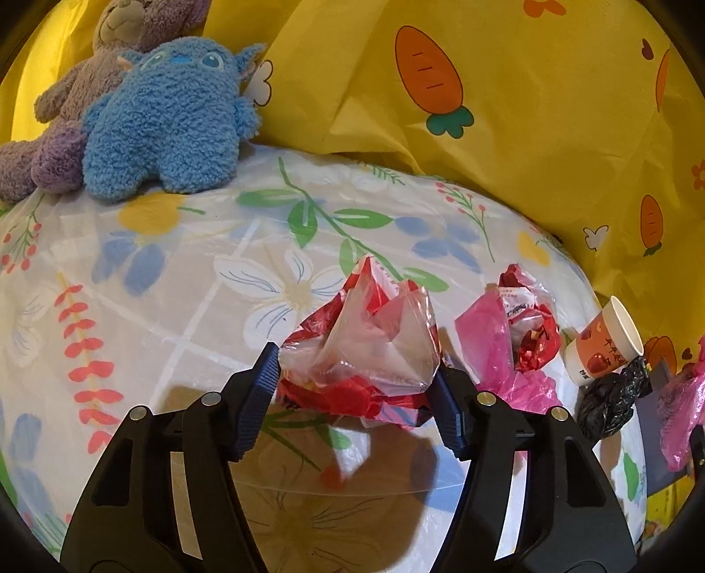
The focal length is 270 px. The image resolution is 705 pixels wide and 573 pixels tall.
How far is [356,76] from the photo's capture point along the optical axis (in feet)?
0.721

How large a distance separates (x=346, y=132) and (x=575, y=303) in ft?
1.162

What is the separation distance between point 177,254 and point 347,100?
0.726 ft

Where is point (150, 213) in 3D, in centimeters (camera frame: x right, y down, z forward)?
(-16.5, -5.6, 17.2)

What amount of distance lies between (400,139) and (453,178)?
0.095 meters

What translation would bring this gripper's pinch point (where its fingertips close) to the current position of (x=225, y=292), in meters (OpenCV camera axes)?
(-0.077, -0.028, 0.024)

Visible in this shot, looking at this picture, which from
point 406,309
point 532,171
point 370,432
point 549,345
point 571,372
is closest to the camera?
point 406,309

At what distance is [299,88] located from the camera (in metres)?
0.209

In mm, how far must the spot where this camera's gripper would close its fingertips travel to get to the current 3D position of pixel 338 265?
81

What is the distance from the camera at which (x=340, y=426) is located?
0.400 ft

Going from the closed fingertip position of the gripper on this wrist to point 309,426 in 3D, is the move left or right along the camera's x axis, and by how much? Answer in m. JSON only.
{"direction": "left", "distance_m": 0.020}

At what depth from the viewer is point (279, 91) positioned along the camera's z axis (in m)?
0.215

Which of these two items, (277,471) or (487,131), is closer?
(277,471)

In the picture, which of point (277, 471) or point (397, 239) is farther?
point (397, 239)

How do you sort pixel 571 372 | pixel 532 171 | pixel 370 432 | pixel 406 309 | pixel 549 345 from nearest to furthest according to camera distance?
pixel 406 309, pixel 370 432, pixel 549 345, pixel 571 372, pixel 532 171

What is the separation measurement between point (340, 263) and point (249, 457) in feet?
0.470

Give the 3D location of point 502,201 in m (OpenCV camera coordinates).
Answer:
(0.229, -0.119, 0.342)

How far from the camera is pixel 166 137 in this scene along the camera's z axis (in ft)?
0.551

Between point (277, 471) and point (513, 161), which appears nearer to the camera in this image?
point (277, 471)

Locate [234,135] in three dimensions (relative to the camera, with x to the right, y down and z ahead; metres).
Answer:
(-0.109, -0.138, 0.211)

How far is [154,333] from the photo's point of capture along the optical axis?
0.121m

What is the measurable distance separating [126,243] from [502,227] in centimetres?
40.4

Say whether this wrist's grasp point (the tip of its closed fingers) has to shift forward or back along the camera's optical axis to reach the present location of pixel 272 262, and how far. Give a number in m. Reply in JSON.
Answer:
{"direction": "forward", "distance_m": 0.051}

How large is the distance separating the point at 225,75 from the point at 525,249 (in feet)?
1.339

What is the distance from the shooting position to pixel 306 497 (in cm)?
9.2

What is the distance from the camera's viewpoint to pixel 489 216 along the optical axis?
1.023 feet

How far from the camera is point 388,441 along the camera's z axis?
0.400ft
